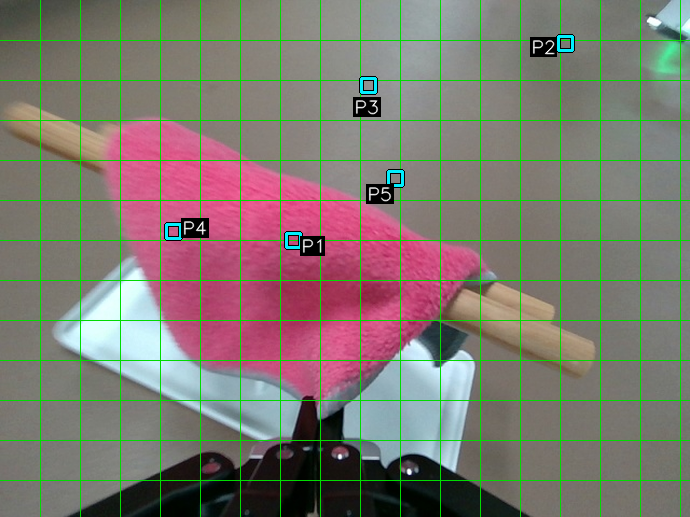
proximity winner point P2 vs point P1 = Point P1.
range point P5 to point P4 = 0.297 metres.
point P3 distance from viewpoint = 0.534 metres.
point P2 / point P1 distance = 0.944 metres.
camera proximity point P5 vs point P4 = Point P4.
